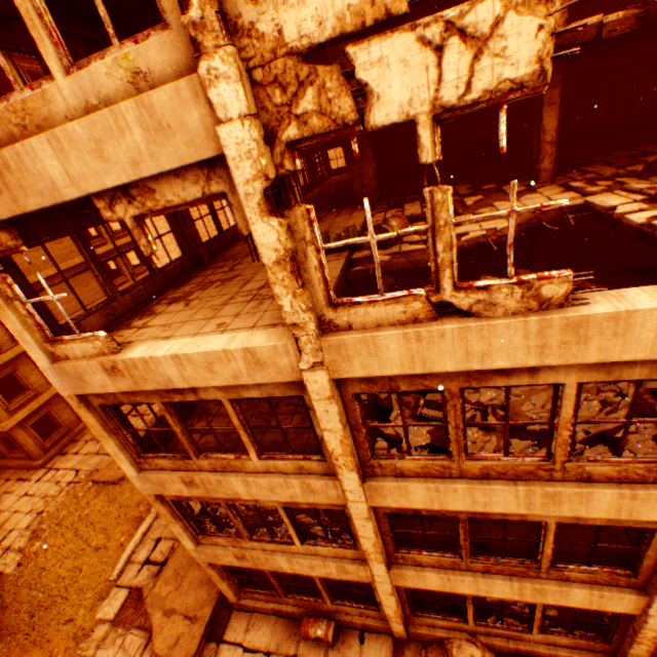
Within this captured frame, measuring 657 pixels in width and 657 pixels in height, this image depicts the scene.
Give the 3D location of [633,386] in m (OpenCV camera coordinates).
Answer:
(3.75, 0.71, 4.04)

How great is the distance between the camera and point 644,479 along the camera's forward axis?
4.64 metres

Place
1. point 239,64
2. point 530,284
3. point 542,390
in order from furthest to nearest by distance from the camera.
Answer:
point 542,390, point 530,284, point 239,64

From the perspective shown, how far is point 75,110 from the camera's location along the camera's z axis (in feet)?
11.7

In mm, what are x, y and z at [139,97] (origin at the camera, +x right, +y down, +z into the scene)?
(-1883, -2301, 3266)

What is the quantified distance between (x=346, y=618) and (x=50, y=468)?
1935 centimetres

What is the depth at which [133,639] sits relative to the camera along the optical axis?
10.3 metres

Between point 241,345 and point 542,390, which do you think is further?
point 542,390

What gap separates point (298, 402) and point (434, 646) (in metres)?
7.25

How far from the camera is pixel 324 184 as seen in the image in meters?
23.1

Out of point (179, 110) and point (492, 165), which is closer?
point (179, 110)

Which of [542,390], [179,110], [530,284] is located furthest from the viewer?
[542,390]

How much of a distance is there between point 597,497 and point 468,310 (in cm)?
368

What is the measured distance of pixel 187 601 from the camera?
10.3m

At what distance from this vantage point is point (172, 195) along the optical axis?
387cm

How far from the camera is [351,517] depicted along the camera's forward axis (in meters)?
6.27

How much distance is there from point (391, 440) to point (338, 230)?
6205 millimetres

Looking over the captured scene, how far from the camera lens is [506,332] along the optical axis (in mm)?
3768

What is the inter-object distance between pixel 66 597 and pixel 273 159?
17.0m

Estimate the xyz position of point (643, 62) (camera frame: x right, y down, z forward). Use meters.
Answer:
(12.26, -10.38, 12.80)

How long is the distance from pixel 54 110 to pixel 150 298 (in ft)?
16.1

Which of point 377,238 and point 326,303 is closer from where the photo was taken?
point 377,238

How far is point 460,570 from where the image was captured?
22.4 ft
